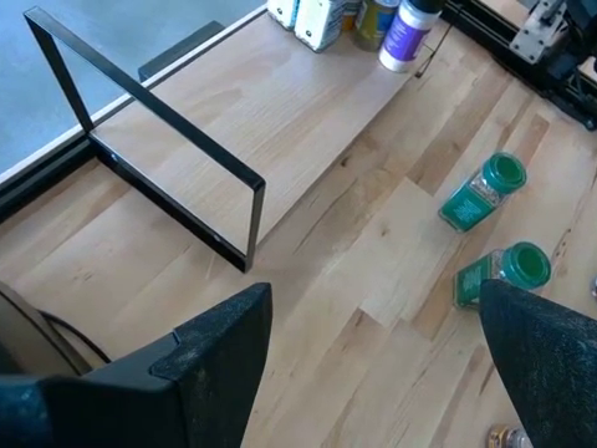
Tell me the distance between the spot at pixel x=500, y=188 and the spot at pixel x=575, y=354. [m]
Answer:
0.374 m
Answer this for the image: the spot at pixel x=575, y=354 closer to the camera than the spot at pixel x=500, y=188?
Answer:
yep
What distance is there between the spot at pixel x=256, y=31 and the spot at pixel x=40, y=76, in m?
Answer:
1.232 m
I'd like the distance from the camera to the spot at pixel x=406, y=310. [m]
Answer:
0.430 m
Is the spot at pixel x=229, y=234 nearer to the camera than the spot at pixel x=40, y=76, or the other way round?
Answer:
the spot at pixel x=229, y=234
